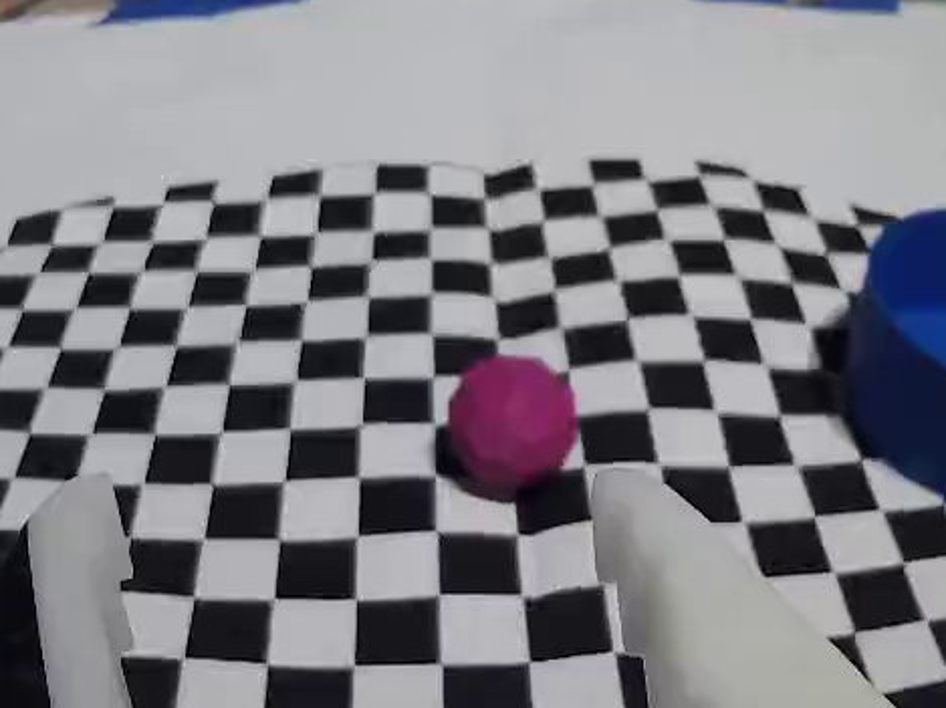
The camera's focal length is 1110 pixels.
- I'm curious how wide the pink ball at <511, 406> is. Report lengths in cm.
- ~3 centimeters.
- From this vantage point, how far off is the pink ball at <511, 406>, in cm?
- ~27 centimeters.
